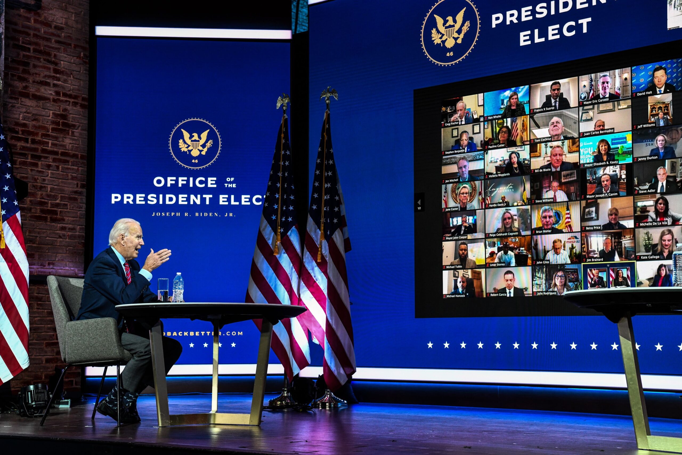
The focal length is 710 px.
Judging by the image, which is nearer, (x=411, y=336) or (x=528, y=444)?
(x=528, y=444)

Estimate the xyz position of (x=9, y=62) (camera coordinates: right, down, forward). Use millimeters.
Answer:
(-3062, -1523, 6570)

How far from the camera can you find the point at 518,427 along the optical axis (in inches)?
169

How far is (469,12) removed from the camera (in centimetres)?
612

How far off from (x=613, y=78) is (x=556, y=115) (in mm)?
488

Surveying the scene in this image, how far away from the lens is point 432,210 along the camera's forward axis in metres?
6.10

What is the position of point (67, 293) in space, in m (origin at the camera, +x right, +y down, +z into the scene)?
(-1.92, 0.46, 4.98)

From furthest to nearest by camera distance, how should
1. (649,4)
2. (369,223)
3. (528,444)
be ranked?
(369,223) > (649,4) > (528,444)

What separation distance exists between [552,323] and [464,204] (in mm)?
1198

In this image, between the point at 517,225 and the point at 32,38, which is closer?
the point at 517,225

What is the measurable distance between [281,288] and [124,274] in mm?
1551

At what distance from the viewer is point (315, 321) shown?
584 cm

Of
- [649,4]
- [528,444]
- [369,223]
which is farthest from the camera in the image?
[369,223]

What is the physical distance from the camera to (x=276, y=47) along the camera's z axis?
23.6ft

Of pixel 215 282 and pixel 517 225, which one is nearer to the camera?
pixel 517 225

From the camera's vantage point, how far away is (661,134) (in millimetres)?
5117

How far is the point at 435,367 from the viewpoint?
596 cm

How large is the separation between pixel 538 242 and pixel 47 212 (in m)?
4.45

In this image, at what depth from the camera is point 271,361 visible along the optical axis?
22.4 feet

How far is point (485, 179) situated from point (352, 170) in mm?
1324

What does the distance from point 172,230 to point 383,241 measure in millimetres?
2090

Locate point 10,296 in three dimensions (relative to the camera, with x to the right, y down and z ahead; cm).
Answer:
(-249, 52, 536)

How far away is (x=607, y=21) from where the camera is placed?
5.44m
